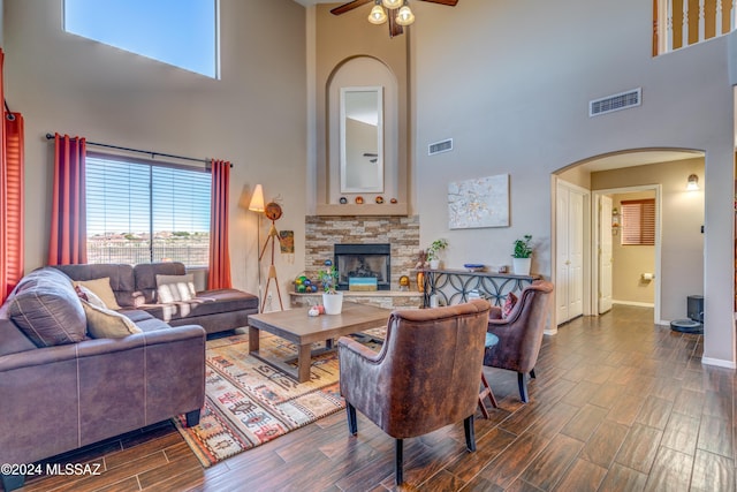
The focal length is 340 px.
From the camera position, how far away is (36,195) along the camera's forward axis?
388cm

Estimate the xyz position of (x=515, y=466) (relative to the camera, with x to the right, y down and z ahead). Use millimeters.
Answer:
(819, 1226, 1902)

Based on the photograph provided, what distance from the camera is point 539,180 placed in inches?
187

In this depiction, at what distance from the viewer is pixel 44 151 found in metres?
3.94

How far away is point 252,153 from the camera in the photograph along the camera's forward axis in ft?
18.8

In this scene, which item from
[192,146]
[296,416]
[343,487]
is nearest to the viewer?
[343,487]

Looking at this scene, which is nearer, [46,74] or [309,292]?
[46,74]

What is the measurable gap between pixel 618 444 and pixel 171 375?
2813 millimetres

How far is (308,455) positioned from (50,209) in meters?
4.20

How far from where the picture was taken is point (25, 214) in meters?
3.81

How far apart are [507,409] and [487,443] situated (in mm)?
516

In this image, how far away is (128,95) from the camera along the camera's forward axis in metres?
4.49

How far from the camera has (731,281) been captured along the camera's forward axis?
10.9 ft

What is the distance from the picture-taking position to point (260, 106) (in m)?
5.86

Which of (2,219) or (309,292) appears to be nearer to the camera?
(2,219)

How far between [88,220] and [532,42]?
6399 mm

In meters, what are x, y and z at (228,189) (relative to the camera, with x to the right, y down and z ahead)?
(-2.19, -0.88, 5.33)

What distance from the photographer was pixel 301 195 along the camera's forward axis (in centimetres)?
637

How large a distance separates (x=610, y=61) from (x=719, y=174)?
1808 mm

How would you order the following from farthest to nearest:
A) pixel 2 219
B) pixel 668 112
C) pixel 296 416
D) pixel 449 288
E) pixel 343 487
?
pixel 449 288 > pixel 668 112 > pixel 2 219 > pixel 296 416 > pixel 343 487

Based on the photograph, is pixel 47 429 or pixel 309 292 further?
pixel 309 292

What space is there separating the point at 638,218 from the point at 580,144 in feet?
11.6

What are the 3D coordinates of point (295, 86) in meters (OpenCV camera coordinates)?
(-1.35, -2.94, 6.30)
